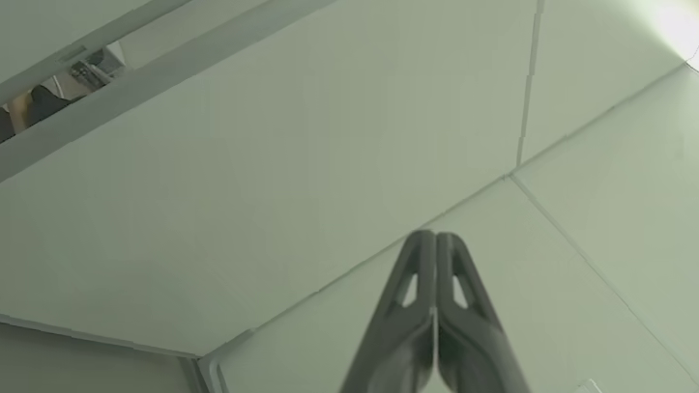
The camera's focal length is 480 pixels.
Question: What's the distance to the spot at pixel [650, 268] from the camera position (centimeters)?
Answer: The spot at pixel [650, 268] sits about 81.9cm away.

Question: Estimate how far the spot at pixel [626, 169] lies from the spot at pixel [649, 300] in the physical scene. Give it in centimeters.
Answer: It's about 26.6cm.

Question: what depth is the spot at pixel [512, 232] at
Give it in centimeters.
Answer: Close to 94.2cm.

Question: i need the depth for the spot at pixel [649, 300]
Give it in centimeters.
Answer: 80.2cm, roughly.

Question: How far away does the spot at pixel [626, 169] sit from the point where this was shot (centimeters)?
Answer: The spot at pixel [626, 169] sits about 89.4cm away.

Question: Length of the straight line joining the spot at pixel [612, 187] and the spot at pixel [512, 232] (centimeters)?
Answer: Around 22.3cm, point to point.

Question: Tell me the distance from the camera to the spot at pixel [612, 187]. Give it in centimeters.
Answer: I'd estimate 89.2cm.

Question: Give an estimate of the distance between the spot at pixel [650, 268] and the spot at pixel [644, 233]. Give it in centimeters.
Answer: Straight line: 7.0cm.

